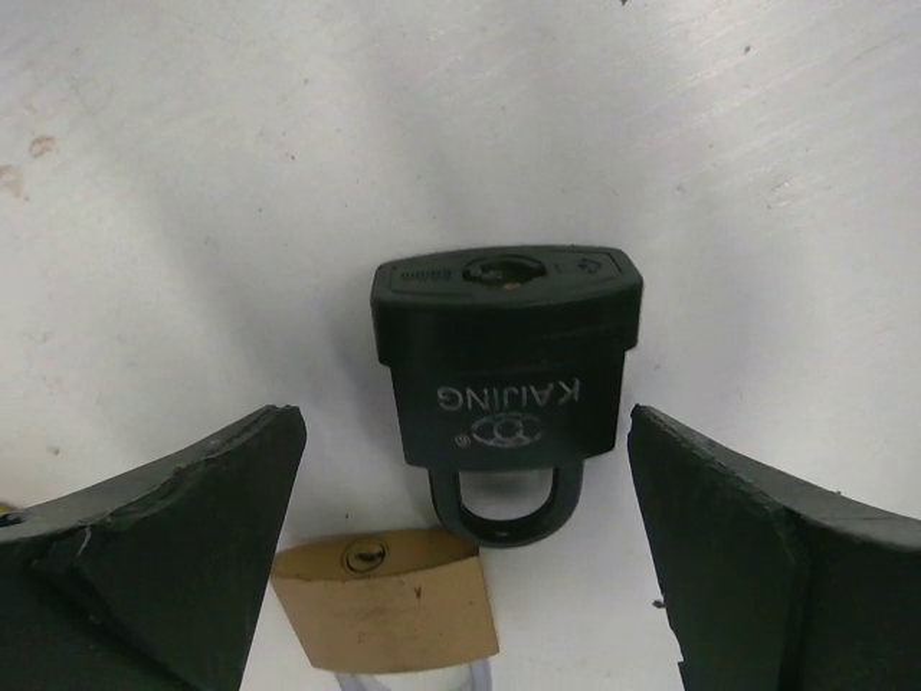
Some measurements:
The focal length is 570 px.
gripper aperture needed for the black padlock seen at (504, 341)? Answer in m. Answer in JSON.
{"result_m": 0.049}
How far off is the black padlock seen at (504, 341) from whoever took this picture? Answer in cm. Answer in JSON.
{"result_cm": 11.3}
